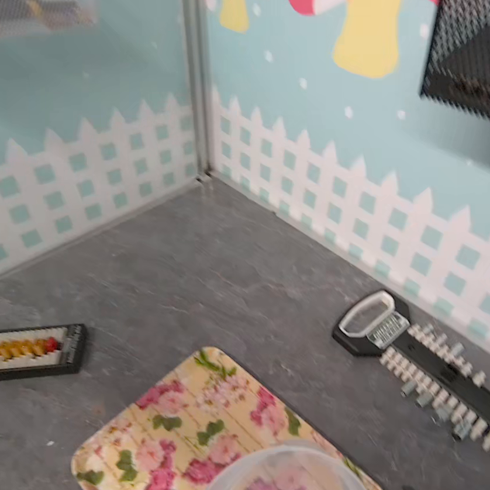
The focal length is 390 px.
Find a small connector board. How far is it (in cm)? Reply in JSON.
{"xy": [9, 354], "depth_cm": 51.2}
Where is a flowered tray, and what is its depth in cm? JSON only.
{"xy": [208, 415], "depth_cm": 48.5}
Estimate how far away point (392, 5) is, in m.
0.501
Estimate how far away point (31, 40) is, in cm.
57.7
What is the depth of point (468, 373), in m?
0.545
